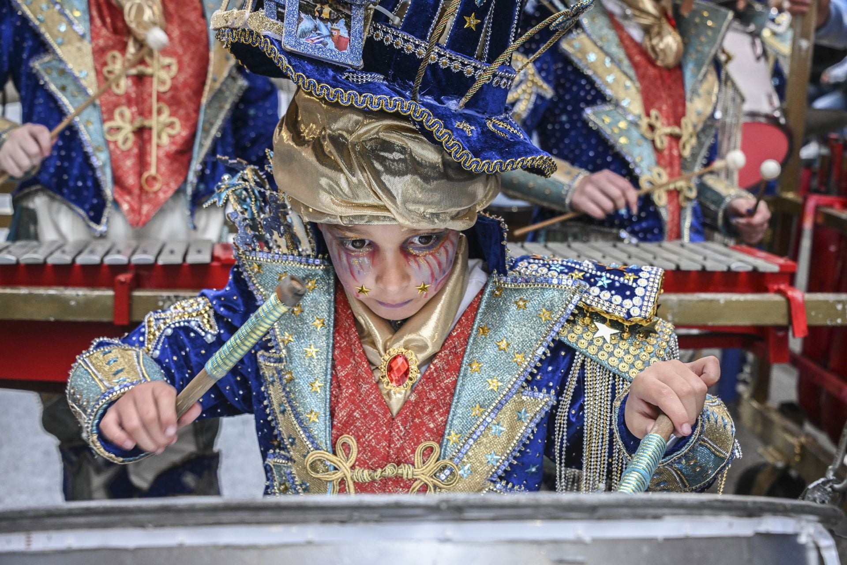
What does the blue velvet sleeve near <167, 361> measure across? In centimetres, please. 11.9 cm
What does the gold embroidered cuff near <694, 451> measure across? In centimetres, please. 12.0 cm
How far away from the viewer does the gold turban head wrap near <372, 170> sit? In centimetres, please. 131.7 cm
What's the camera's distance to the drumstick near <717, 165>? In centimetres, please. 214.3 cm
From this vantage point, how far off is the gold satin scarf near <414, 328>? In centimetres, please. 142.6 cm
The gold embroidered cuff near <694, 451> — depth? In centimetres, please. 132.2 cm
